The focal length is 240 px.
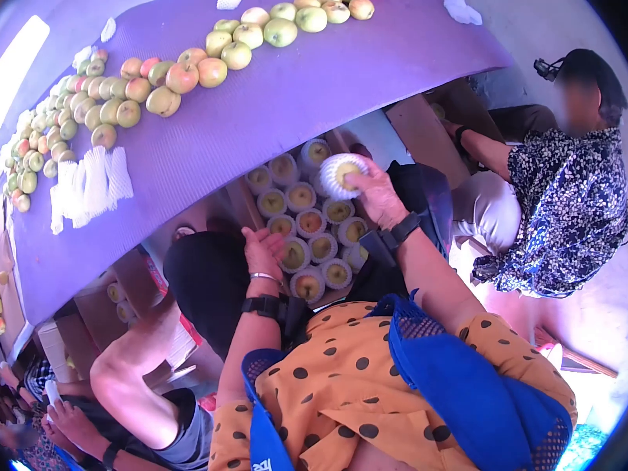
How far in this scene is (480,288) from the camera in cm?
81.8

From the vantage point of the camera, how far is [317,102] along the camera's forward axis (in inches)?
15.26

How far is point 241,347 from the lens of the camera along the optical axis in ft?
1.06

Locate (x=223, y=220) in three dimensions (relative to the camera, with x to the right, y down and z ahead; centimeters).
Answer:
(-30.6, -5.2, 78.1)

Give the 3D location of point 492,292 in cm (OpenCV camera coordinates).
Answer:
(79.5, 25.2, 83.3)

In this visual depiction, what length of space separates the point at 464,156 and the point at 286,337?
66.7 cm

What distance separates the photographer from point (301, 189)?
64.8cm

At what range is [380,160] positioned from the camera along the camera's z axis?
0.80 meters

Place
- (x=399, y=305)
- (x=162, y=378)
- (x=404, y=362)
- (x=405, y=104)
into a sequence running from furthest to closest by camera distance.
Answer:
(x=405, y=104)
(x=162, y=378)
(x=399, y=305)
(x=404, y=362)

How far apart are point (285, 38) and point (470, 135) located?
515 millimetres

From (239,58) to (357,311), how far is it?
19.85 inches

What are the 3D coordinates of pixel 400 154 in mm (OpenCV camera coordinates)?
(326, -299, 822)

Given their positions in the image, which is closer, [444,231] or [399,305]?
[399,305]

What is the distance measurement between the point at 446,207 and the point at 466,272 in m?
0.64

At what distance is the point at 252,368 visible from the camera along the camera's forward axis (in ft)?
0.95

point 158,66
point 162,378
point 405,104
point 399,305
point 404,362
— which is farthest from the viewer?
point 405,104

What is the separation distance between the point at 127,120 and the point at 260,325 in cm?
47.0

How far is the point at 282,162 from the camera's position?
0.64m

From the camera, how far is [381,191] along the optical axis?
0.38 metres

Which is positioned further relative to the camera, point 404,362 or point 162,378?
point 162,378

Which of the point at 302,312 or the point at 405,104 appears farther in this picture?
the point at 405,104

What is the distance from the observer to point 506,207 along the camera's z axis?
37.0 cm

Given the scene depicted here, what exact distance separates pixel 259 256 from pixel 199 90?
1.161ft
